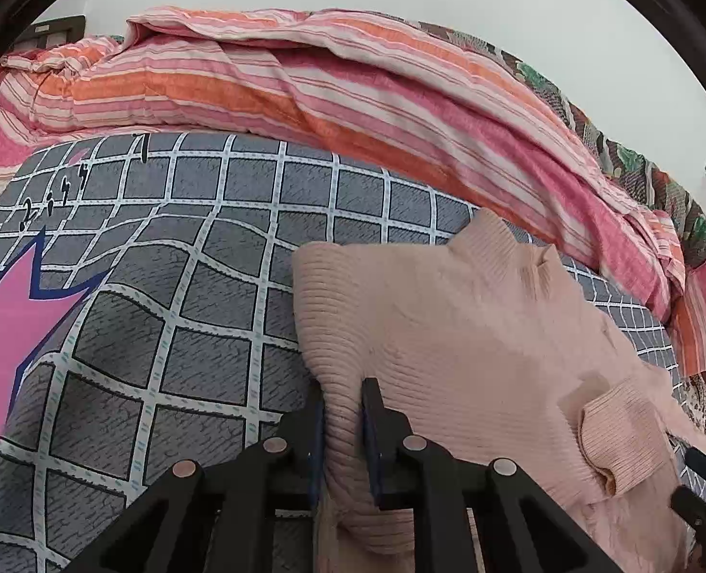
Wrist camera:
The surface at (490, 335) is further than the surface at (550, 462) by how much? Roughly 0.064 meters
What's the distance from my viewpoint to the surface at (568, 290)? Roughly 0.244 meters
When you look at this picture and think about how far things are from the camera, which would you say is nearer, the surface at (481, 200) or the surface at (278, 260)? The surface at (278, 260)
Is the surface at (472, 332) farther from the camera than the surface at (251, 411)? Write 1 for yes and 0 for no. 1
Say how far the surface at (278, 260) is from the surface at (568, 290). Roughly 0.274 meters
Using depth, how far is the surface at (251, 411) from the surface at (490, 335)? Roughly 0.145 meters
